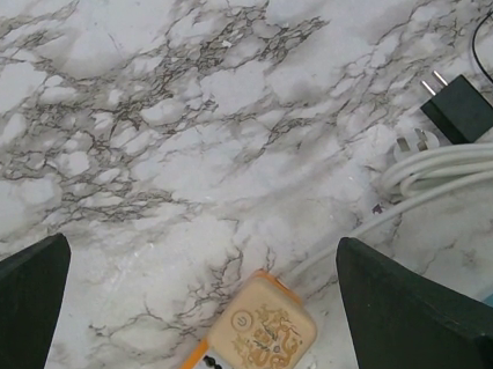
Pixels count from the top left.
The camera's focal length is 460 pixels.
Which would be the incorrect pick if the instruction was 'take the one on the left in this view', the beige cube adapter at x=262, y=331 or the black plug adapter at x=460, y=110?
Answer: the black plug adapter
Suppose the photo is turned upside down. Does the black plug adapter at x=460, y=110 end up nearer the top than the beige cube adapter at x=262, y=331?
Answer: no
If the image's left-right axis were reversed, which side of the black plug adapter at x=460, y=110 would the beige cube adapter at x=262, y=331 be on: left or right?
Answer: right
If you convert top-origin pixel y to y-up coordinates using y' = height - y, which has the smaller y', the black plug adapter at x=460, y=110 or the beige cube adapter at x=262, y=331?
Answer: the beige cube adapter
